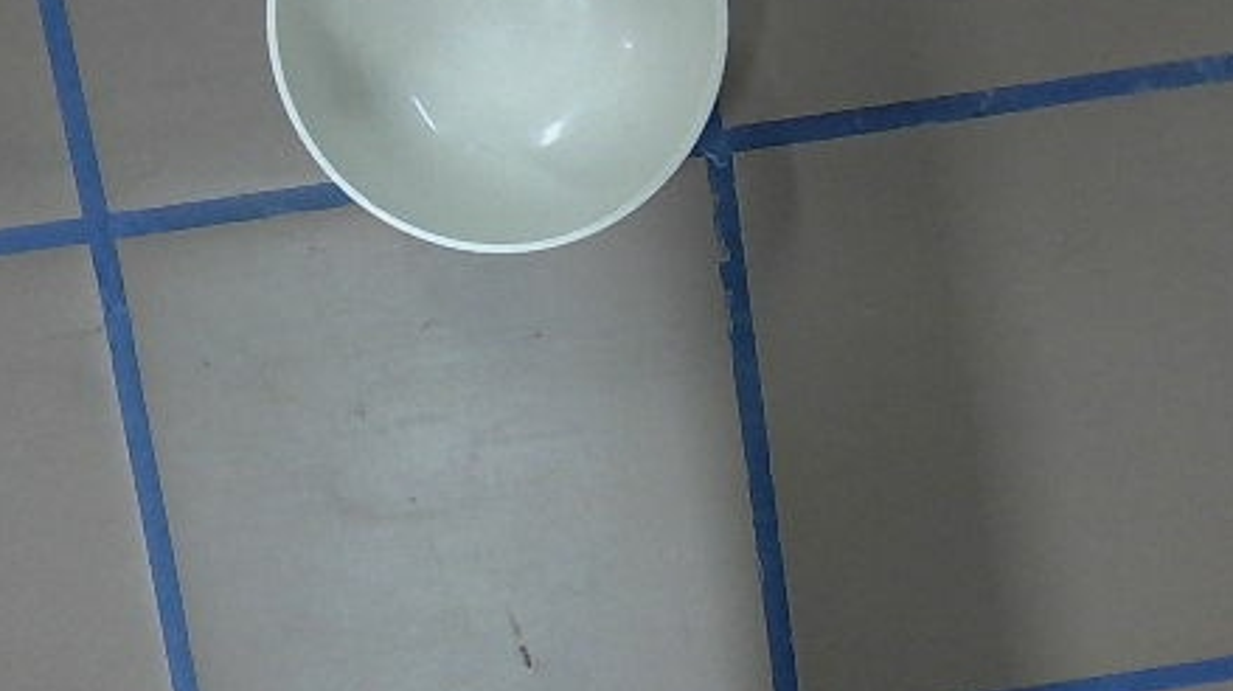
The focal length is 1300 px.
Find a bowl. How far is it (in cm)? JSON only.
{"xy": [501, 21], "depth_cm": 49.7}
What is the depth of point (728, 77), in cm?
49.9
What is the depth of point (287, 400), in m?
0.513
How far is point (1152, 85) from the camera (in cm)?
49.6
